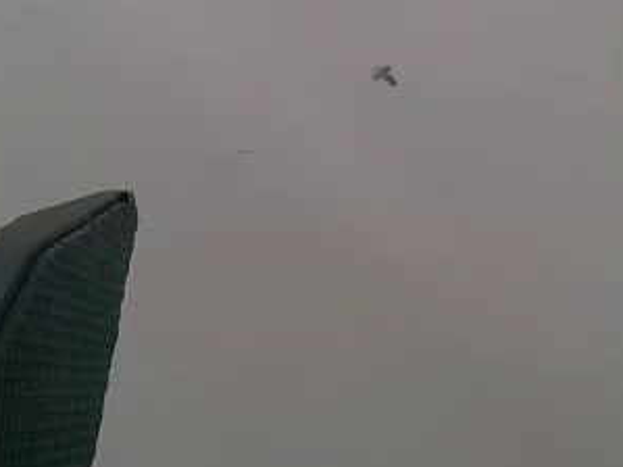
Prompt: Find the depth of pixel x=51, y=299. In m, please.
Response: About 0.077 m.

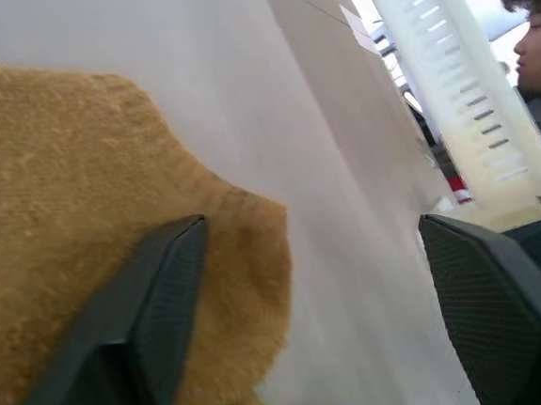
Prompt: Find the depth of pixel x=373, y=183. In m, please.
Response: About 0.293 m.

